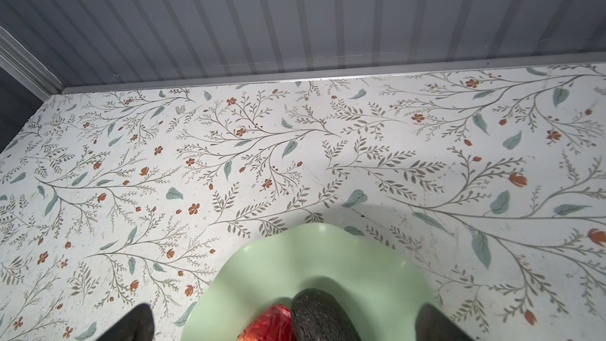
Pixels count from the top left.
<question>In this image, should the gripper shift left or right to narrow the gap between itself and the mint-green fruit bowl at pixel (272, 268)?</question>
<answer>left</answer>
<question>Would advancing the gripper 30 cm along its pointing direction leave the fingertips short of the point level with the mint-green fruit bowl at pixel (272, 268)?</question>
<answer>no</answer>
